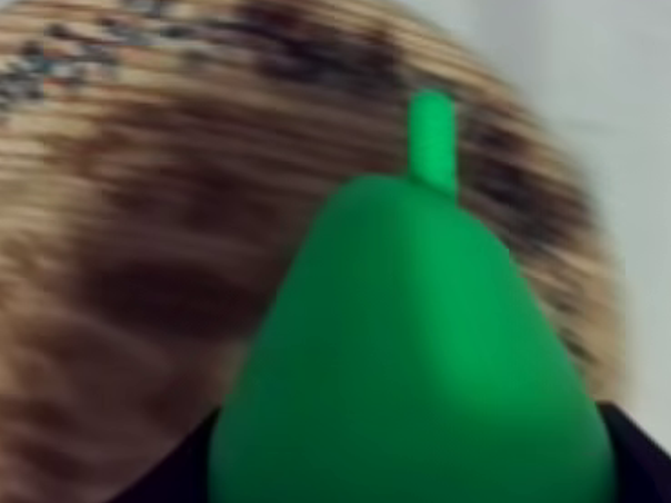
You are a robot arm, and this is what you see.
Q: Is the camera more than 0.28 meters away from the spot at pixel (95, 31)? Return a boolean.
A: False
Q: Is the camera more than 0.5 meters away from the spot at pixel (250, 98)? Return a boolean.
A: False
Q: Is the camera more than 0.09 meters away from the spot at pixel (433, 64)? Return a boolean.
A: True
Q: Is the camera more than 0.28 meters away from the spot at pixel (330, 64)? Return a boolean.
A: False
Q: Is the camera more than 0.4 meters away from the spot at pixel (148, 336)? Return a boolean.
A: False
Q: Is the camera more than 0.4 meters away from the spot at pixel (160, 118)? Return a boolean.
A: False
